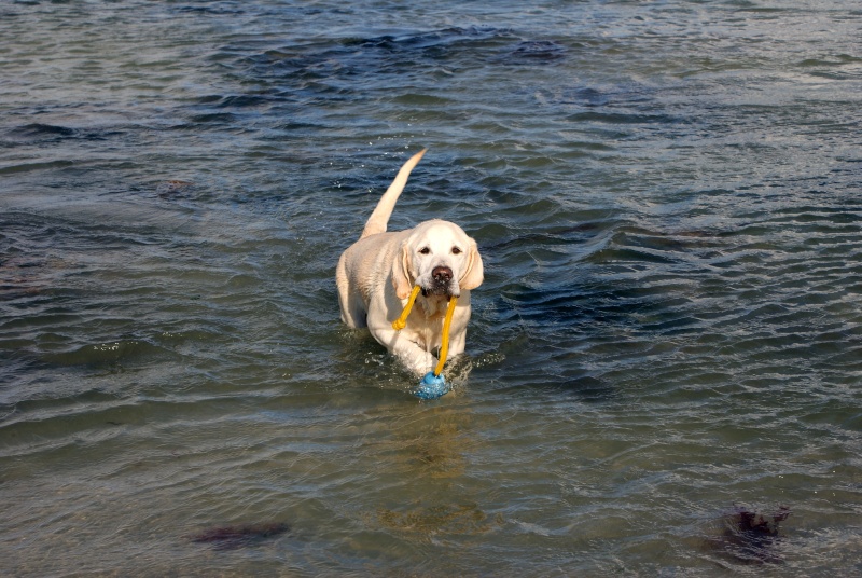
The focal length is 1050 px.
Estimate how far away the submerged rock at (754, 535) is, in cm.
474.2
